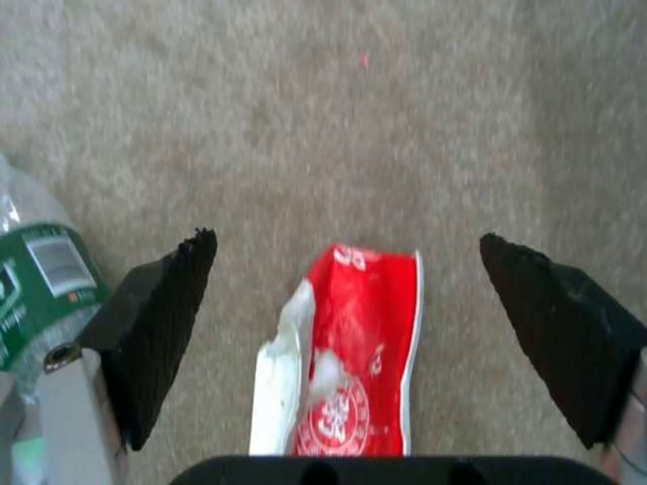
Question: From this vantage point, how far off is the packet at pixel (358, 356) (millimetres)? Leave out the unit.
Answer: 185

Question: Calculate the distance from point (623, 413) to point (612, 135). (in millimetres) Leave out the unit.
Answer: 240

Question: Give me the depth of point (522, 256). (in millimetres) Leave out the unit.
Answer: 103

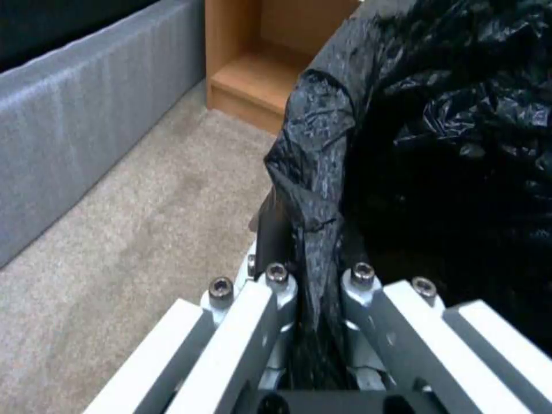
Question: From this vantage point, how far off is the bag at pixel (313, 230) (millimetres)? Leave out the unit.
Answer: 101

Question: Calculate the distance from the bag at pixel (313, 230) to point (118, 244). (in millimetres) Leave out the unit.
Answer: 466

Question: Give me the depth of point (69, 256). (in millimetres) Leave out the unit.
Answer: 446

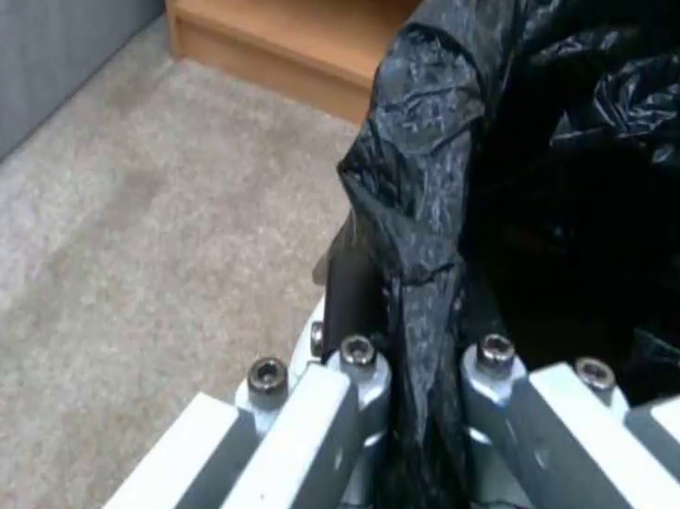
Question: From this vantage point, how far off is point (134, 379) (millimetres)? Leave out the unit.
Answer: 418

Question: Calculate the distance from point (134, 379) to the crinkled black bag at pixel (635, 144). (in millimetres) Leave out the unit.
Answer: 407

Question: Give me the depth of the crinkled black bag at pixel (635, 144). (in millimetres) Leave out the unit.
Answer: 182

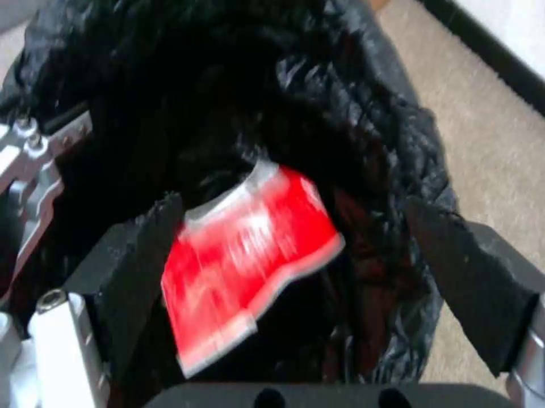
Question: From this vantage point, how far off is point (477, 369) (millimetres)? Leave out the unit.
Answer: 483

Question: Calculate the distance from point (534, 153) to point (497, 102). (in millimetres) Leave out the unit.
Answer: 123

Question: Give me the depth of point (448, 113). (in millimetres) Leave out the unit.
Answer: 659

